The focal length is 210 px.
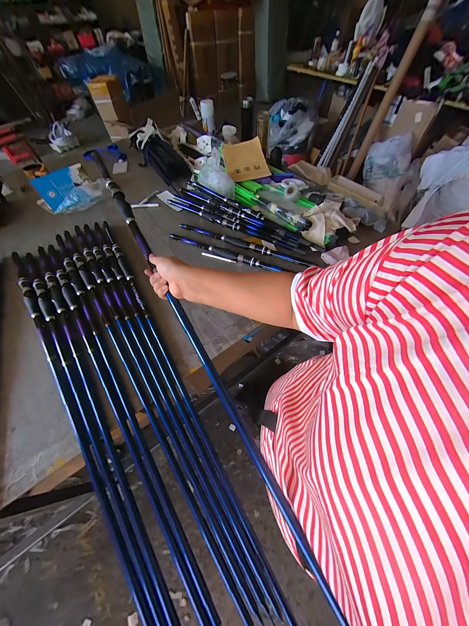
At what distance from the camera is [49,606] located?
841mm

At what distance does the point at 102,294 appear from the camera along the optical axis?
640mm

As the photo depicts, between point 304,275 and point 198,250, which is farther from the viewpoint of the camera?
point 198,250

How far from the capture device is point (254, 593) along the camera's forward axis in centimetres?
33.6

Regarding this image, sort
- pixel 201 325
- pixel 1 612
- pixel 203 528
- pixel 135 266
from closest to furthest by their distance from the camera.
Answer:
pixel 203 528 → pixel 201 325 → pixel 135 266 → pixel 1 612

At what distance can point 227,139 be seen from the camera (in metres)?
1.207

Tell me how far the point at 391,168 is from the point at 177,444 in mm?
2713

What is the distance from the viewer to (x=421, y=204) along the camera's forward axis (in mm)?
1788

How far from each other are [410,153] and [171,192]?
2266 mm

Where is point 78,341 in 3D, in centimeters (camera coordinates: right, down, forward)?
(-41.5, 7.5, 56.1)

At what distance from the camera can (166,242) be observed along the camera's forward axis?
0.787 metres

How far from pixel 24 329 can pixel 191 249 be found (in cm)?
53.5

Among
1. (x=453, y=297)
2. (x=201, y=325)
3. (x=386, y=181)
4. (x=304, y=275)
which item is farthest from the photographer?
(x=386, y=181)

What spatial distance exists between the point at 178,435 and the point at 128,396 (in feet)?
0.500

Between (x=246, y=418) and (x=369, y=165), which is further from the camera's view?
(x=369, y=165)

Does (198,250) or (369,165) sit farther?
(369,165)

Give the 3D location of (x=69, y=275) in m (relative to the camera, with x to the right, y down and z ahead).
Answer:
(-0.529, -0.119, 0.675)

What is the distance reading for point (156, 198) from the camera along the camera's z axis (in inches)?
36.83

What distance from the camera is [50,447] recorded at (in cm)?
45.1

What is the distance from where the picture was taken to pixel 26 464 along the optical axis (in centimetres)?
43.6

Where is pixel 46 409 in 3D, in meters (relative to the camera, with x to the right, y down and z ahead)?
(-0.438, 0.226, 0.492)

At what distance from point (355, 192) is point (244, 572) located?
5.584 feet

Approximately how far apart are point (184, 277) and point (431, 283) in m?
0.307
